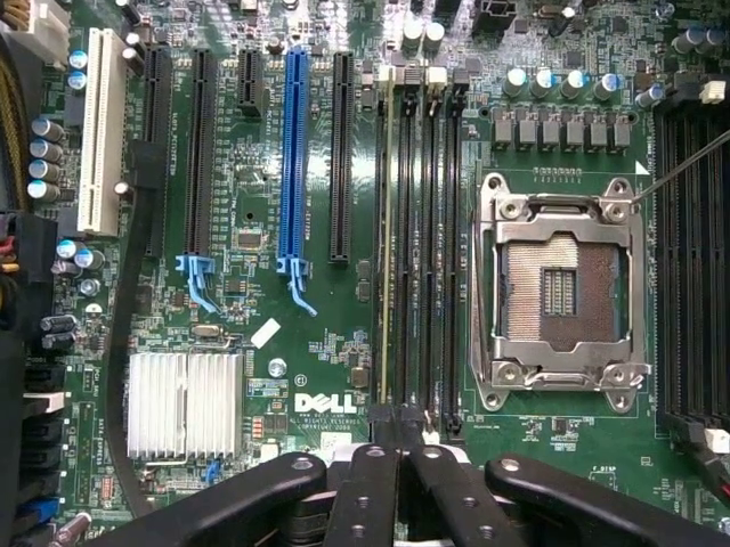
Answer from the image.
Q: If you stretched a string from the surface at x=372, y=201 straight to the surface at x=18, y=147, how long would it be? A rough figure will do. Reply in plain English.
A: The segment joining the surface at x=372, y=201 and the surface at x=18, y=147 has a length of 15 centimeters.
Q: I'd like the distance from the camera to the surface at x=372, y=201. A rough figure will do. Reply in plain English.
A: From where the picture was taken, the surface at x=372, y=201 is about 20 centimeters away.
Q: What is the depth value of the surface at x=18, y=147? A rough figure will do. Reply in plain English.
A: By my estimate, the surface at x=18, y=147 is 19 centimeters from the camera.
Q: What distance is the surface at x=170, y=458 from the camera at? A rough figure will do. Reply in plain English.
A: Looking through the camera, the surface at x=170, y=458 is about 19 centimeters away.
Q: So is the surface at x=273, y=447 further from the camera than 15 centimeters, would you say?
A: yes
Q: Along the viewing direction, how far away is the surface at x=481, y=361? A rough figure will do. Reply in plain English.
A: Relative to the camera, the surface at x=481, y=361 sits at a depth of 19 centimeters.
Q: Could you estimate how far the surface at x=680, y=392 is from the camera? A rough figure will do. Reply in plain English.
A: The range from the camera to the surface at x=680, y=392 is 19 centimeters.
Q: How far back from the lens is the surface at x=692, y=201? A rough figure will do. Reply in plain English.
A: The surface at x=692, y=201 is at a depth of 20 centimeters.
